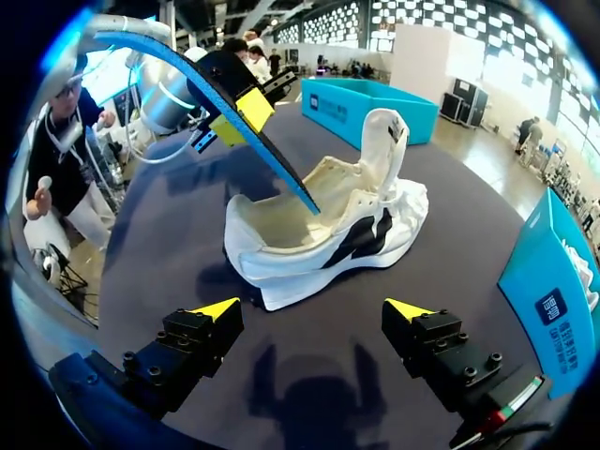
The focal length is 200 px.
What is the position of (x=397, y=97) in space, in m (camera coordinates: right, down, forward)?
(0.304, -0.476, 0.544)

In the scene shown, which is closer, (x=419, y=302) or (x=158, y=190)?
(x=419, y=302)

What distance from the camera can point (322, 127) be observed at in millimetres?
545

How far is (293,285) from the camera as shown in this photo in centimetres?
20.1

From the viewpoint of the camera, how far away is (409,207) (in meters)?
0.23

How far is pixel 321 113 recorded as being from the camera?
531mm

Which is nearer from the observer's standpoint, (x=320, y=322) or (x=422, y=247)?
(x=320, y=322)

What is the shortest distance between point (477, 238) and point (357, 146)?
1.127 ft

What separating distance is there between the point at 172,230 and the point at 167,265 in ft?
0.25

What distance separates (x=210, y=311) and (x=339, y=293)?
167 millimetres

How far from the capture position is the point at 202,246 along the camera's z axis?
26.4 centimetres

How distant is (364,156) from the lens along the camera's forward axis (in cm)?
20.4

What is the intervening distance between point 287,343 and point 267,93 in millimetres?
266

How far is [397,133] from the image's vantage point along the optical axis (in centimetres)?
15.6

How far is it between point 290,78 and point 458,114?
18.277ft

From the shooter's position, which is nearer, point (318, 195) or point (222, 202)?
point (318, 195)

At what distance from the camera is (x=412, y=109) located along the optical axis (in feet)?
1.30

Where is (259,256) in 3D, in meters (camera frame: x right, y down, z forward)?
(-0.044, 0.021, 0.154)

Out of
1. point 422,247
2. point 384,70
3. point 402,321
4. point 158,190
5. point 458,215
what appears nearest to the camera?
point 402,321

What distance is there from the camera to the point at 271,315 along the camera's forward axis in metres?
0.20

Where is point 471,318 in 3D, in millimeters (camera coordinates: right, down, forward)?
(217, 121, 186)

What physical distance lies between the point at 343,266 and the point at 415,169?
1.096ft

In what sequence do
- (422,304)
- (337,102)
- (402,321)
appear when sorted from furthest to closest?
1. (337,102)
2. (422,304)
3. (402,321)
